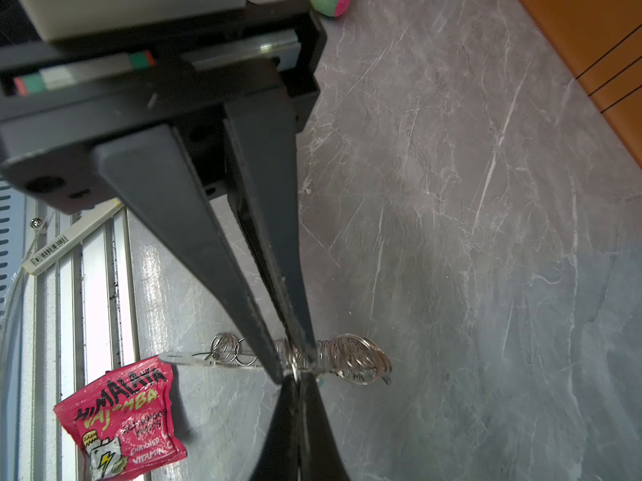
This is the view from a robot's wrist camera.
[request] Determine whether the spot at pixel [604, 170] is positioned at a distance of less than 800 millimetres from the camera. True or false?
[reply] true
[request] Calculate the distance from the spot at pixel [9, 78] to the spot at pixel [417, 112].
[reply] 417 millimetres
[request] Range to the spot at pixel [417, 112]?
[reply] 392 millimetres
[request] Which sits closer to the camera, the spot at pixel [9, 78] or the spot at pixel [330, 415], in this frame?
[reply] the spot at pixel [9, 78]
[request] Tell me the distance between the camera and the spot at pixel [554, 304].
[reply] 338 millimetres
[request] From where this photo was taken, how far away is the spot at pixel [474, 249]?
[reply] 339 millimetres
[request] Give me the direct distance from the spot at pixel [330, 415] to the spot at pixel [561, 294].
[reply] 303 millimetres
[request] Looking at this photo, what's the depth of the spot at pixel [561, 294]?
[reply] 344 millimetres
